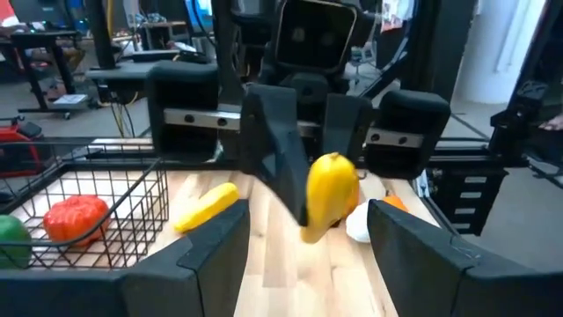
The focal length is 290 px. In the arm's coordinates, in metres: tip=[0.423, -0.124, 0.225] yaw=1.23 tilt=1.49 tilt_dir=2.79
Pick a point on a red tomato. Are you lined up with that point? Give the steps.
Red tomato: pixel (73, 216)
Where the gripper would land if lowered vertically: (310, 210)
Offset right in the image ≈ -0.298 m
Offset up in the image ≈ 0.232 m (measured in the arm's xy plane; from this camera angle, the point appears below the landing spot)
Image right, in the arm's axes = (cos(yaw), sin(yaw)) = (cos(1.23), sin(1.23)) = (0.334, 0.942)
Image up, in the arm's axes = (-sin(yaw), cos(yaw)) = (-0.942, 0.334)
Move = offset right × image right + offset up × image up = -0.298 × (0.334, 0.942) + 0.232 × (-0.942, 0.334) = (-0.318, -0.203) m
New position = tip + move = (0.423, -0.124) + (-0.318, -0.203) = (0.105, -0.327) m
Distance to move = √((-0.318)² + (-0.203)²) = 0.377 m
Lined up (within 0.02 m)? 0.377 ≥ 0.02, so no
